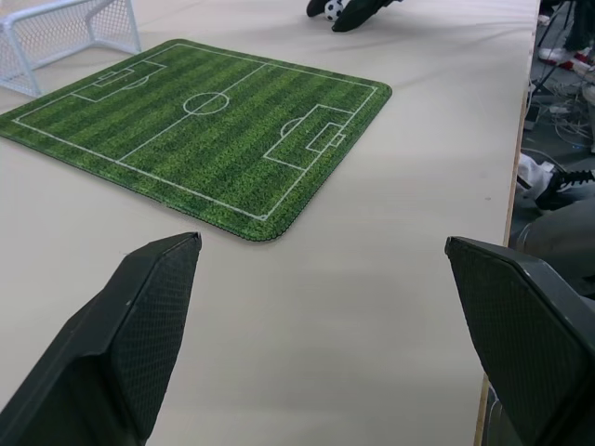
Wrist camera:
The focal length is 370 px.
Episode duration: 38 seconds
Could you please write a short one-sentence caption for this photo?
A robot gripper reaches over a pale table set with a miniature soccer scene.
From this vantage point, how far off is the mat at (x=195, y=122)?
In camera coordinates, the mat at (x=195, y=122) has a depth of 24.9 cm.
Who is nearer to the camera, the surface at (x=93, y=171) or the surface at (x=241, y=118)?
Of the surface at (x=93, y=171) and the surface at (x=241, y=118), the shallower in depth is the surface at (x=93, y=171).
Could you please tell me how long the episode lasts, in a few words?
38 seconds
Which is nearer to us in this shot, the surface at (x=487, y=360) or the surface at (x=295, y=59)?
Between the surface at (x=487, y=360) and the surface at (x=295, y=59), the one more in the foreground is the surface at (x=487, y=360).
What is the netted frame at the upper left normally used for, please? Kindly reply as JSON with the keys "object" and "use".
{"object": "toy soccer goal", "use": "catching a ball when a goal is scored"}
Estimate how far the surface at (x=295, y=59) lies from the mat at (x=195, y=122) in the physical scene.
The distance of the mat at (x=195, y=122) from the surface at (x=295, y=59) is about 13.3 cm.
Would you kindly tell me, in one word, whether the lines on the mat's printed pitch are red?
White
